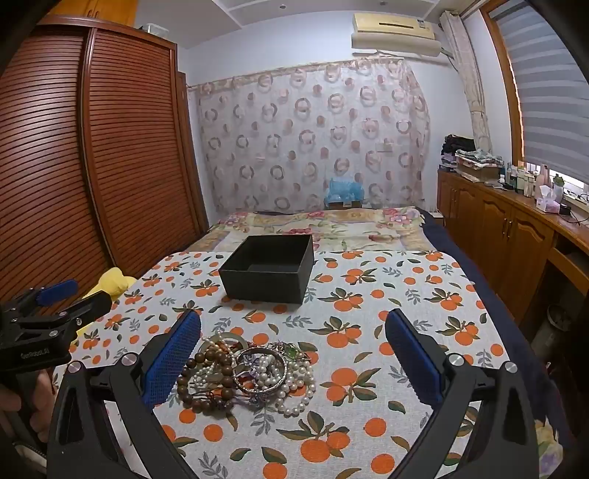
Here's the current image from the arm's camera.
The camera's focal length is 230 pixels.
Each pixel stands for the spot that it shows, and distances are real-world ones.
est. distance point [147, 114] to point [137, 381] - 1.36 m.
nearer of point [147, 114] and point [414, 87] - Point [147, 114].
camera-to-point [404, 94] distance - 1.58 m.
measured depth of point [399, 118] - 1.69 m.
point [321, 91]/point [110, 244] farther from lens - Point [321, 91].
lens-to-point [137, 381] distance - 0.05 m.
